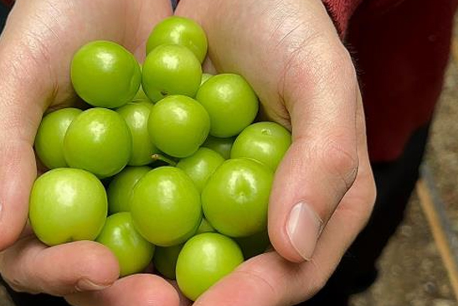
What's the distance to the green plum at 67,206 from the camera position in centimeters?
46.7 centimeters.
Find the depth of point 223,243. In centimeters, please.
48.0 centimeters.
How far is point 32,190 from where the picture was taken in centimeters?
48.2 centimeters.
If you measured straight from the green plum at 67,206 to point 32,190 with a ruler, what would you get in centimeters?
2.2 centimeters.
Compute the depth of point 367,38 in camera coordinates. In centimeters, please.
61.1 centimeters.
I'd like the distance from the camera to point 53,51. In centimeters, please.
51.6 centimeters.
Compute the norm of the vector from point 223,243 to point 53,51. In centimeters, please.
11.1 centimeters.
